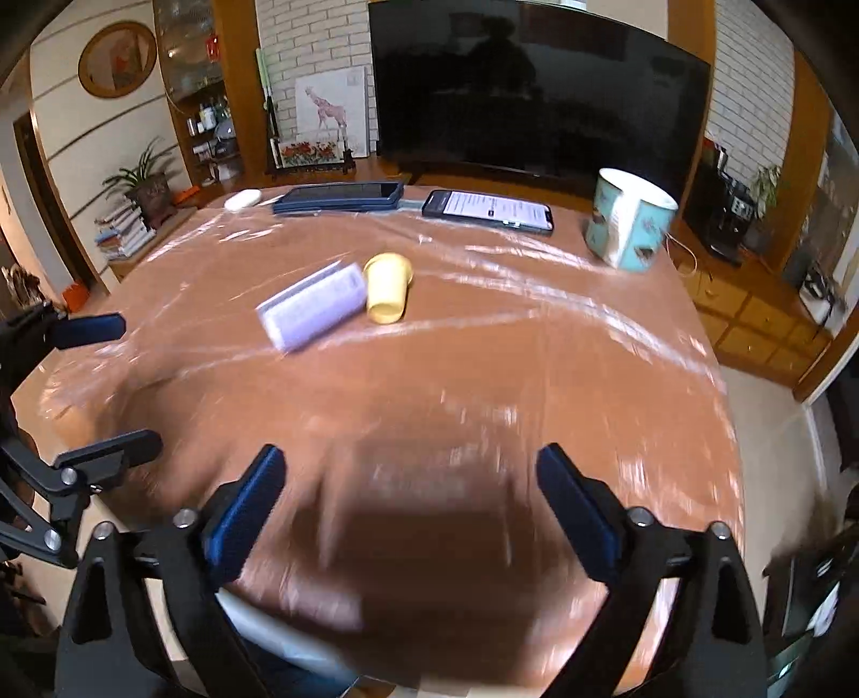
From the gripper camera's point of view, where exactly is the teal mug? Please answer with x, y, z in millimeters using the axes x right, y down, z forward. (202, -135, 231)
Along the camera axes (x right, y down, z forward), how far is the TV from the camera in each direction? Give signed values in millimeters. (431, -932, 789)
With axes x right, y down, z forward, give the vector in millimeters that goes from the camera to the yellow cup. (-17, -67, 236)
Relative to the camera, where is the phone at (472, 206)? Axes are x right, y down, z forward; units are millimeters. (68, -177, 344)
